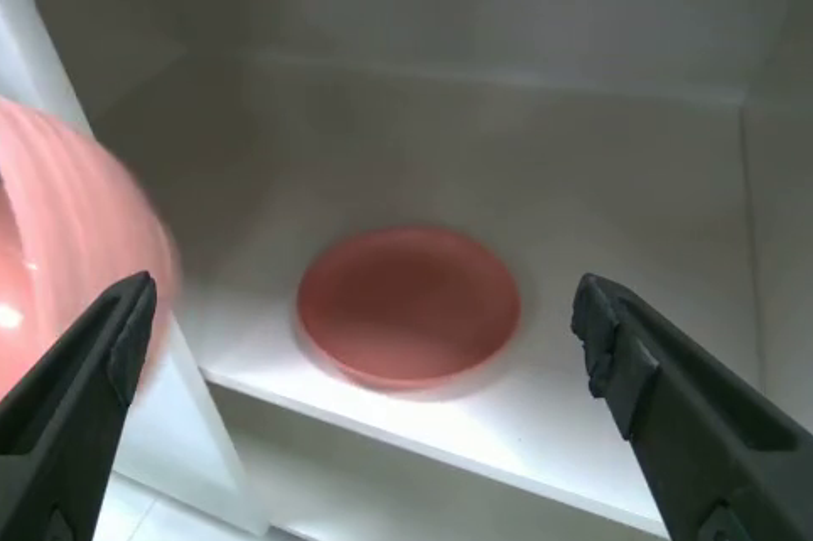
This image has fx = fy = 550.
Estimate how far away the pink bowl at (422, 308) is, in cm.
38.8
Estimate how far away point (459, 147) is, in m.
0.54
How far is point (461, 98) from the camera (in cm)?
59.1
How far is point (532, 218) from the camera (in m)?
0.46
